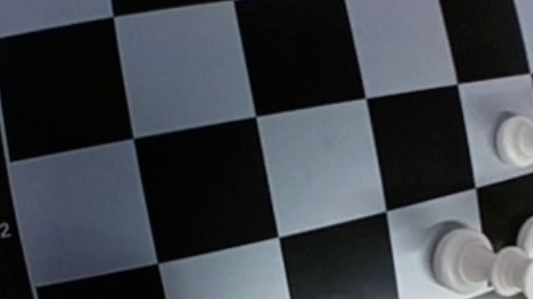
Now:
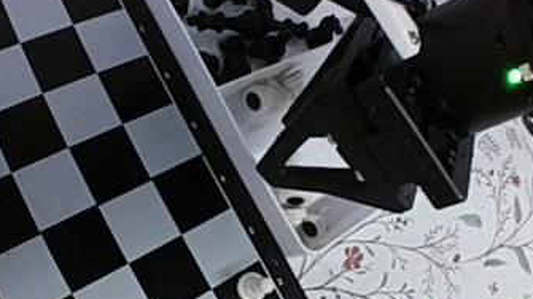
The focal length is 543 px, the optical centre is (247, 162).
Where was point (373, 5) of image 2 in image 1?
out of view
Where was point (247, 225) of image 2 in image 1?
out of view
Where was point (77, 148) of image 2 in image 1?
out of view
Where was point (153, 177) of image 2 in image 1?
out of view
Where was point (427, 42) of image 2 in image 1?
out of view
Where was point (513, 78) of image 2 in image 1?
out of view
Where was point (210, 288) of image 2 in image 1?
out of view
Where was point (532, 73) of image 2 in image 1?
out of view
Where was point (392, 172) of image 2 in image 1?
out of view
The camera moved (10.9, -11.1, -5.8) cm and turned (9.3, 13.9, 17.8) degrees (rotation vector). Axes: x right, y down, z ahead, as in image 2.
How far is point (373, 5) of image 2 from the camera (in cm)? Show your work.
In image 1: out of view, so can't triangulate
Depth by eye ≈ 19.6 cm
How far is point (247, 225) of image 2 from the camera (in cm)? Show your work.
In image 1: out of view, so can't triangulate
Depth by eye ≈ 28.8 cm
